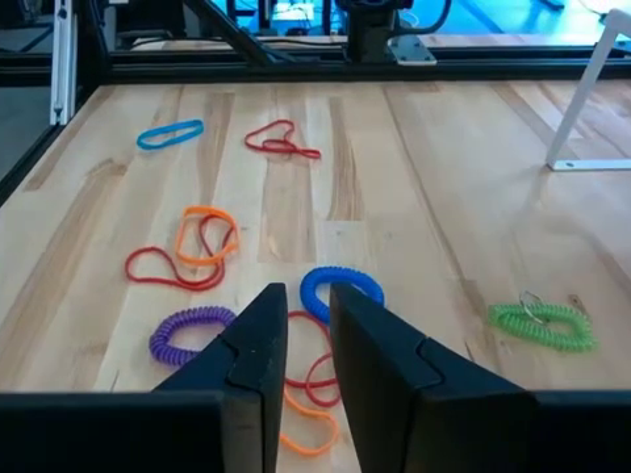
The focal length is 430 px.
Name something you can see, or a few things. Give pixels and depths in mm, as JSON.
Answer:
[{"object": "blue coil", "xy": [314, 281], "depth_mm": 296}]

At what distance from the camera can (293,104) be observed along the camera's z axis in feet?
1.675

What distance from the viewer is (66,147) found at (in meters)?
0.424

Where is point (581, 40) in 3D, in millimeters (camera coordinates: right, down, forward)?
(382, -284, 651)

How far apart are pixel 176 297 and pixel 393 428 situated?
9.52 inches

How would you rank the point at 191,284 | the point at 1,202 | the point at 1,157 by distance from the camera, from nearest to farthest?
the point at 191,284 → the point at 1,202 → the point at 1,157

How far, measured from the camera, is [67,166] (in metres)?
0.399

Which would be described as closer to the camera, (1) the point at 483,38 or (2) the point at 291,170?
(2) the point at 291,170

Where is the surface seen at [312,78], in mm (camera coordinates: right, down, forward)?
(-5, -206, 559)

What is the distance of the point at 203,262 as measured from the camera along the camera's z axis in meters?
0.308

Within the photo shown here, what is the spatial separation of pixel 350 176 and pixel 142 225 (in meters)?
0.189

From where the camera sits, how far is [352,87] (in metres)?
0.550

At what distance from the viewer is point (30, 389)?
9.02 inches

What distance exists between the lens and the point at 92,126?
459 millimetres

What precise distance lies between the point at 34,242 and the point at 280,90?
0.344m

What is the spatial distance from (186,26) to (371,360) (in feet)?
2.266

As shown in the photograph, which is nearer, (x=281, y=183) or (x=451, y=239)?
(x=451, y=239)

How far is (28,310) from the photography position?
10.62 inches
